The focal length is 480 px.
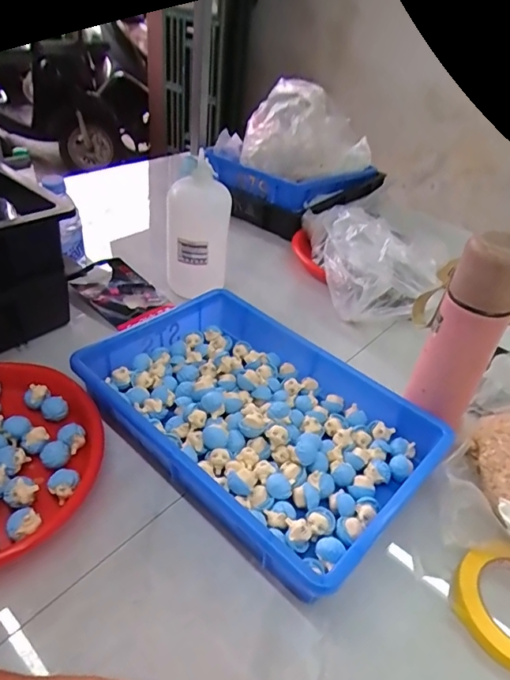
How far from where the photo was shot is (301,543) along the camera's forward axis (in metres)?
0.44

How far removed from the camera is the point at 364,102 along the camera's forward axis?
5.109 feet

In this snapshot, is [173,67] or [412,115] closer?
[412,115]

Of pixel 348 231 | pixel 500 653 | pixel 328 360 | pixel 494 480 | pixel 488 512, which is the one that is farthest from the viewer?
pixel 348 231

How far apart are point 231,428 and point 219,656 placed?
0.21 meters

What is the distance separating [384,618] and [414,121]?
1947mm

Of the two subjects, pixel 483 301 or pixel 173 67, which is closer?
pixel 483 301

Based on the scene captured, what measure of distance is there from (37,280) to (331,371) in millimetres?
375

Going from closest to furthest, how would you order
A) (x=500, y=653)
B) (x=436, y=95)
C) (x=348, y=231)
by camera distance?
(x=500, y=653), (x=348, y=231), (x=436, y=95)

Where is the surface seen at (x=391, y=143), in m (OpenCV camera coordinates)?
(0.452, -0.654, 1.593)

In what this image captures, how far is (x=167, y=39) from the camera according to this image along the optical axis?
2446 mm

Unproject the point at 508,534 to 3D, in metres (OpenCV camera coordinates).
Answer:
(0.238, 0.183, 0.451)

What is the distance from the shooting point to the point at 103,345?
22.19 inches

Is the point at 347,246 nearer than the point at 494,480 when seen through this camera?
No

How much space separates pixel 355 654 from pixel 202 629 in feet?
0.42

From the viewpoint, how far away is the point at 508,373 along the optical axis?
577 mm

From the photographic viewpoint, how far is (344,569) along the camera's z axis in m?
0.38

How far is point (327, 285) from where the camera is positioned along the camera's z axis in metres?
0.76

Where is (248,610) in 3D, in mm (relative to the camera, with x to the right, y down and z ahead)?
(-6, 225, 399)

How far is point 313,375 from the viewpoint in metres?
0.61

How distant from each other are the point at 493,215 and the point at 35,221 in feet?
6.42

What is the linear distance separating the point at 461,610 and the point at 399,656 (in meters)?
0.07

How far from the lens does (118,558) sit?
1.402ft
